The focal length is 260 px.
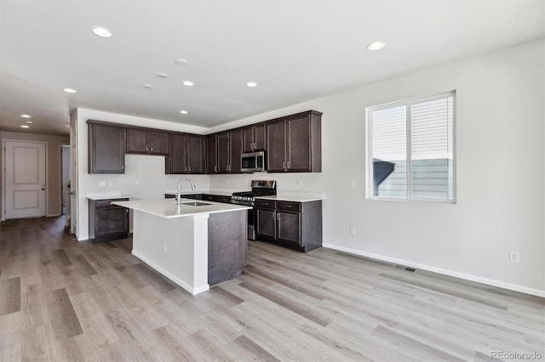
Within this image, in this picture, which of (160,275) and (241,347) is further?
(160,275)

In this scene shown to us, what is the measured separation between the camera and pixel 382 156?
12.8ft

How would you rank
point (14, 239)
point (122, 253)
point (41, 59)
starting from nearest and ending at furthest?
point (41, 59) < point (122, 253) < point (14, 239)

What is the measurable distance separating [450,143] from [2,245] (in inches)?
289

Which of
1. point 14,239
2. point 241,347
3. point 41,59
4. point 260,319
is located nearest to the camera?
point 241,347

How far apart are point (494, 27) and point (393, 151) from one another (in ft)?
5.65

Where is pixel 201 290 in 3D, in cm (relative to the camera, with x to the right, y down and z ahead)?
(-76, 117, 279)

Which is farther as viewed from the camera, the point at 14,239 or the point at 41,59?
the point at 14,239

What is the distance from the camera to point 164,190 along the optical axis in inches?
245

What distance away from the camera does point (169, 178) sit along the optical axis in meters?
6.30

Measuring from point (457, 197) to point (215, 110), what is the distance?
4.28 metres

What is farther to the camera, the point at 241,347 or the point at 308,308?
the point at 308,308

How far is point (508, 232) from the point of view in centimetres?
283

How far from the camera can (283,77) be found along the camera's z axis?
3.55m

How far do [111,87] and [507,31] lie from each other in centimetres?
482

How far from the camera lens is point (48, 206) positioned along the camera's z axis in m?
8.05

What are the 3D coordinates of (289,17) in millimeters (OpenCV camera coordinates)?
(141, -1395, 2221)

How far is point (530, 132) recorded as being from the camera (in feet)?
8.82

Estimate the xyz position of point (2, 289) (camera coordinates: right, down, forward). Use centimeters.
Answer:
(-292, 117, 282)

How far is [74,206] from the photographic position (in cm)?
550

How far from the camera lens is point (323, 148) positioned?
4.48 metres

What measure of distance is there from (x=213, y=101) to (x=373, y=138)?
278 cm

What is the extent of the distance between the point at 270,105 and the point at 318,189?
1.85 meters
